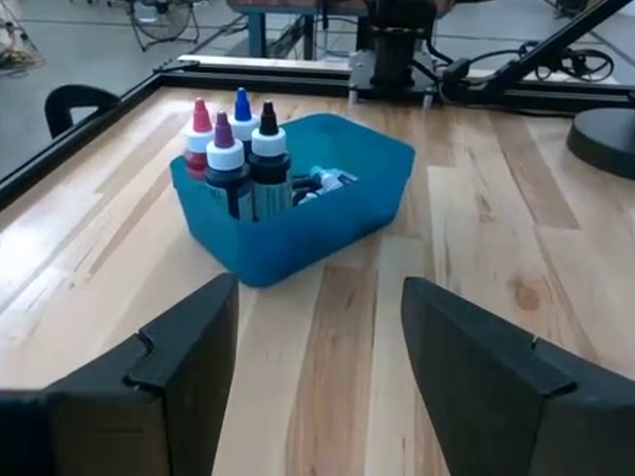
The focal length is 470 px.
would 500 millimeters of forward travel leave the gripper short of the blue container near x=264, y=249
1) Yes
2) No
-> 2
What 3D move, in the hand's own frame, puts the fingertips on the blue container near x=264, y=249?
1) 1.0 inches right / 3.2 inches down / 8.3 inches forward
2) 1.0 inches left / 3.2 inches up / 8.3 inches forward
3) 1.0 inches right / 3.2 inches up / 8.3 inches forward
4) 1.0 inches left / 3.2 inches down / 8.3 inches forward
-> 4
